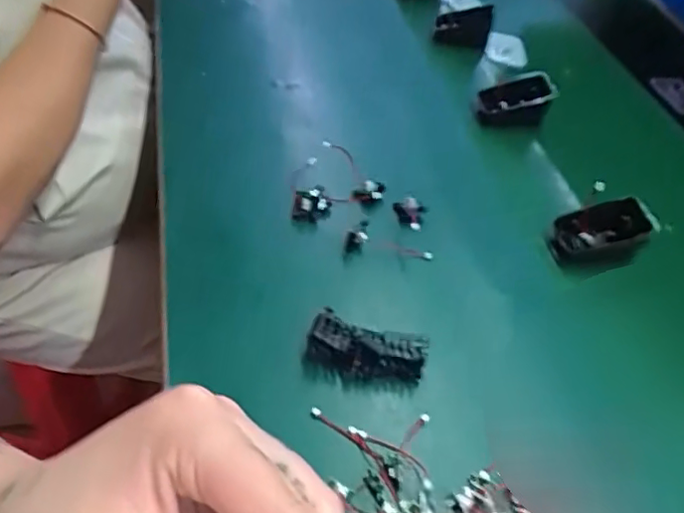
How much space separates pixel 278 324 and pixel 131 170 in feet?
1.941

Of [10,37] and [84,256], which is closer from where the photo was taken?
[10,37]

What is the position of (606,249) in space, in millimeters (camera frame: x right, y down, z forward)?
(214, -6, 501)

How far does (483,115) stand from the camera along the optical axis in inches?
24.97

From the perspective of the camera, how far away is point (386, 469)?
357 mm

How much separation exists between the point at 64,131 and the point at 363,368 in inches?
11.35

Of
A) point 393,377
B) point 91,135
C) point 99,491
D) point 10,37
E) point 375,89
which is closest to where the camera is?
point 99,491

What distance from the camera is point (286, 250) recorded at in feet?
3.338

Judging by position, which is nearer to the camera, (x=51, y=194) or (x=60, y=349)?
(x=51, y=194)

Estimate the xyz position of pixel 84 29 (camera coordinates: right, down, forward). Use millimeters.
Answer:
(-201, -178, 453)

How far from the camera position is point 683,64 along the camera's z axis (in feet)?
2.733

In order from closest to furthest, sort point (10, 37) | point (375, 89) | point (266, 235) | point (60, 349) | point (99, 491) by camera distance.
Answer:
point (99, 491), point (10, 37), point (60, 349), point (375, 89), point (266, 235)

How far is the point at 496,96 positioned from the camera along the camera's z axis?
0.642m

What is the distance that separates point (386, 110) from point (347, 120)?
0.315ft

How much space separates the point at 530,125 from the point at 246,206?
1.680 ft

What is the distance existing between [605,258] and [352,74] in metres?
0.358

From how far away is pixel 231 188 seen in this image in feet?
3.284

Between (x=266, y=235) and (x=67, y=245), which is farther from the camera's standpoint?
(x=266, y=235)

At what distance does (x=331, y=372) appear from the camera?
15.86 inches

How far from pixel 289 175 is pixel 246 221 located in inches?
8.70

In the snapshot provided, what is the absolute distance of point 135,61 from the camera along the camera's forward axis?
641 millimetres

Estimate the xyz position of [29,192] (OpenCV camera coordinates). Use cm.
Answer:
(-25.2, -5.2, 46.4)

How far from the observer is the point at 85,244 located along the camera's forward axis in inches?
23.48
